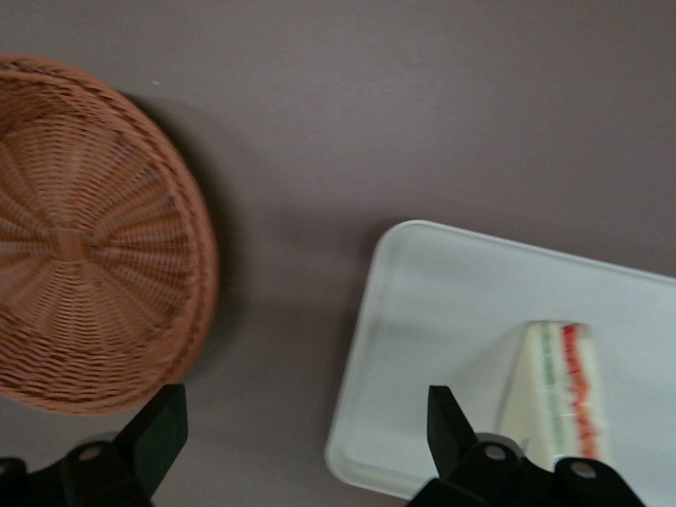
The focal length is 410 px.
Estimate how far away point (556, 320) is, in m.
0.347
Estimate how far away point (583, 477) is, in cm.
9.2
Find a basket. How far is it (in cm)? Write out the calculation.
Location: (109, 261)
Opposite edges: (108, 87), (108, 412)
Span in the image = 412 - 87 = 325 px
True span: about 26.3 cm
Depth = focal length * true span / span in the image = 410 * 26.3 / 325 = 33.2 cm
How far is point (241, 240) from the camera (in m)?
0.360
